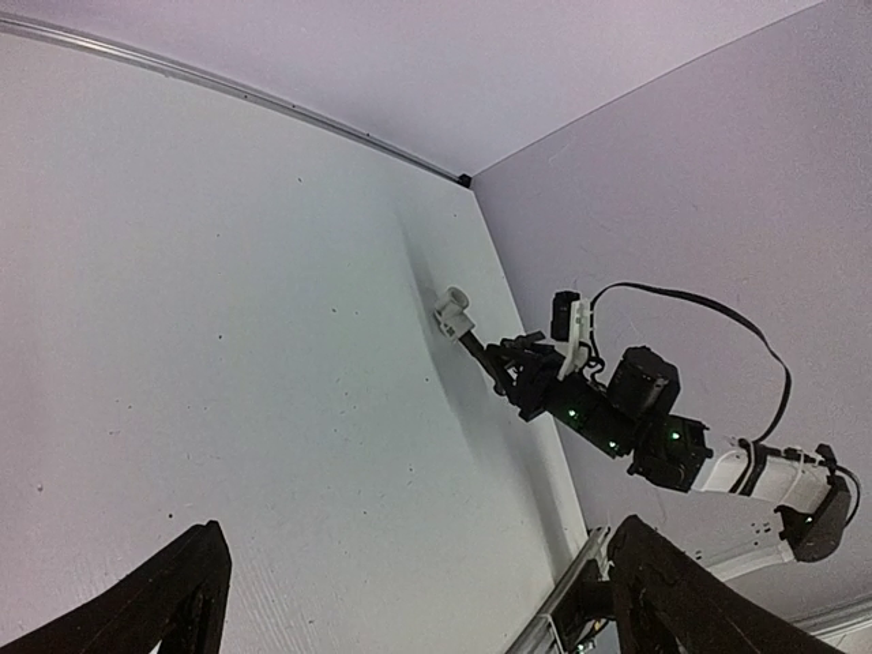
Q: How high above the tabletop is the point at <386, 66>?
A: approximately 10.1 cm
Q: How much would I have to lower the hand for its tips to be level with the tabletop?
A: approximately 24.8 cm
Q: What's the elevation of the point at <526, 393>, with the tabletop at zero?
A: approximately 9.8 cm
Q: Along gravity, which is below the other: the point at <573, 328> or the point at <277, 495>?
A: the point at <277, 495>
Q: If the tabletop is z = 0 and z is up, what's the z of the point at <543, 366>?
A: approximately 13.0 cm
